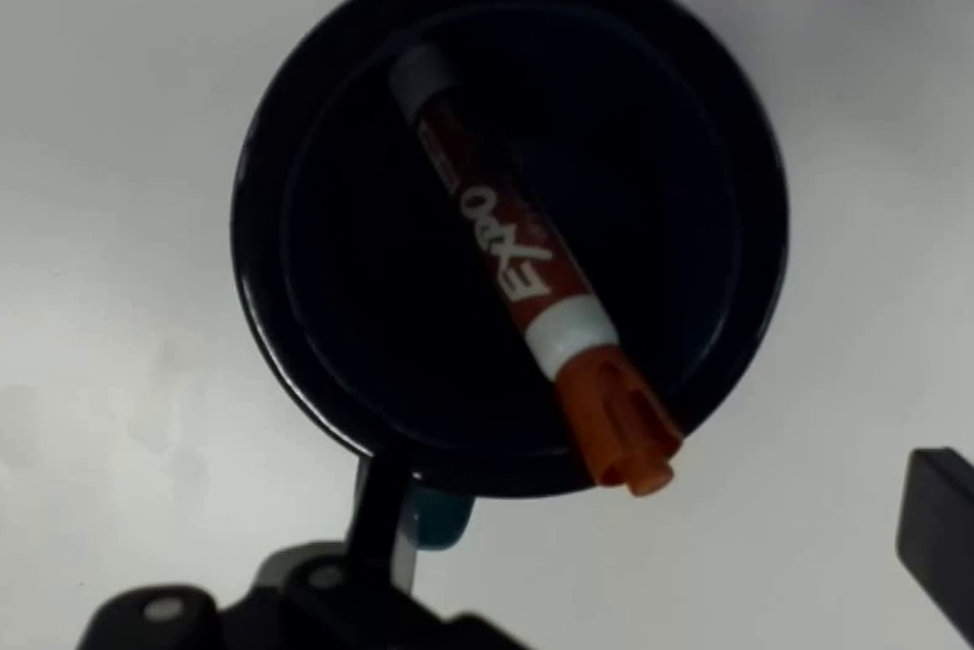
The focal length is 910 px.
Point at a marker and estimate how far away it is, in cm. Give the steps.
Location: (621, 426)
Opposite edges: (497, 288), (567, 251)
Span in pixels = √((567 - 497)² + (288 - 251)²) = 79 px
Physical span ≈ 1.6 cm
Distance from the camera = focal length × physical span / span in pixels = 910 × 1.6 / 79 = 18.4 cm
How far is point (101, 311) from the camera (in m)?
0.258
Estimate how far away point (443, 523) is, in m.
0.192
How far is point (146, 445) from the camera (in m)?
0.273
